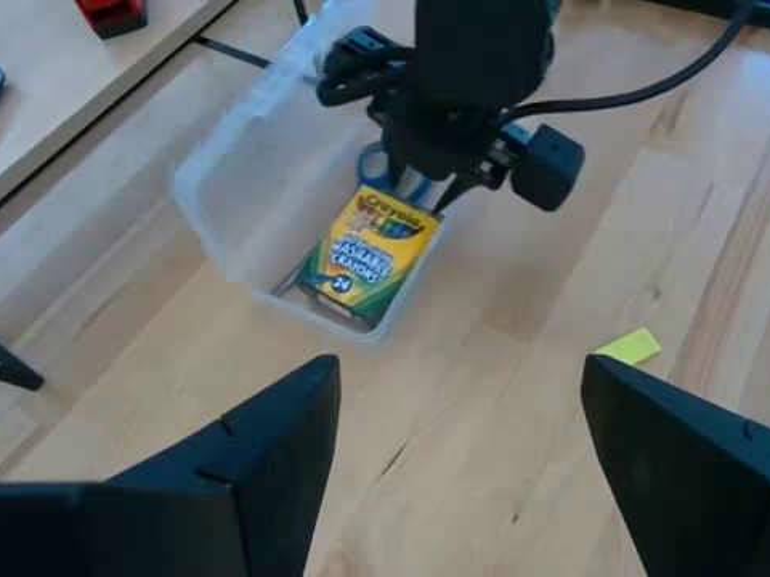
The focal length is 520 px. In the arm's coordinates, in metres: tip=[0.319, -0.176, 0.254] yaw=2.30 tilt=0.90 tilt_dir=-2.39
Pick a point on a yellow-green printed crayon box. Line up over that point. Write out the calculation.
Yellow-green printed crayon box: at (369, 241)
Spot straight below the gripper: (440, 539)
Gap right in the picture ≈ -0.050 m
Gap up in the picture ≈ 0.210 m
Picture right, in the arm's axes = (cos(yaw), sin(yaw)) = (cos(2.30), sin(2.30)) = (-0.666, 0.746)
Picture up, in the arm's axes = (-sin(yaw), cos(yaw)) = (-0.746, -0.666)
Move = gap right × picture right + gap up × picture up = -0.050 × (-0.666, 0.746) + 0.210 × (-0.746, -0.666) = (-0.123, -0.177) m
Goal = tip + move = (0.319, -0.176) + (-0.123, -0.177) = (0.196, -0.353) m
Distance to move = √((-0.123)² + (-0.177)²) = 0.216 m
Lined up before moving (within 0.02 m)? 0.216 ≥ 0.02, so no
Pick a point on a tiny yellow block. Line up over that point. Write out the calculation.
Tiny yellow block: at (628, 347)
Spot straight below the gripper: (440, 539)
Gap right in the picture ≈ 0.142 m
Gap up in the picture ≈ 0.128 m
Picture right, in the arm's axes = (cos(yaw), sin(yaw)) = (cos(2.30), sin(2.30)) = (-0.666, 0.746)
Picture up, in the arm's axes = (-sin(yaw), cos(yaw)) = (-0.746, -0.666)
Move = gap right × picture right + gap up × picture up = 0.142 × (-0.666, 0.746) + 0.128 × (-0.746, -0.666) = (-0.190, 0.021) m
Goal = tip + move = (0.319, -0.176) + (-0.190, 0.021) = (0.129, -0.155) m
Distance to move = √((-0.190)² + 0.021²) = 0.191 m
Lined up before moving (within 0.02 m)? 0.191 ≥ 0.02, so no
